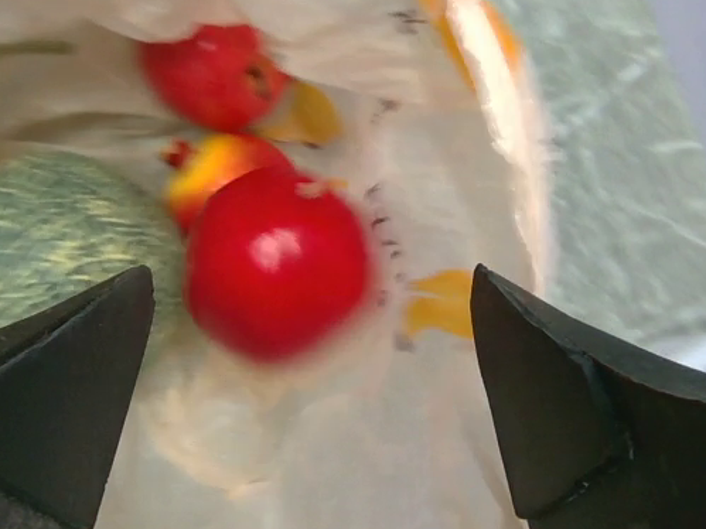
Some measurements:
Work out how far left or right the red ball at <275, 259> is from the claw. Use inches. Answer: The off-center distance of the red ball at <275, 259> from the gripper centerline is 0.7 in to the left.
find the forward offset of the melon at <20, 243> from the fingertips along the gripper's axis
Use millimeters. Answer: The fingertips would draw even with the melon at <20, 243> after a forward move of 35 mm.
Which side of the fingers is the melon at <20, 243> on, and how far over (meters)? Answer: The left/right gap between the gripper fingers and the melon at <20, 243> measures 0.104 m to the left.
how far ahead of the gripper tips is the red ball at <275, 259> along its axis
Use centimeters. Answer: Ignoring sideways offset, the red ball at <275, 259> is ahead of the fingertips along the gripper's pointing direction by 5.5 cm.
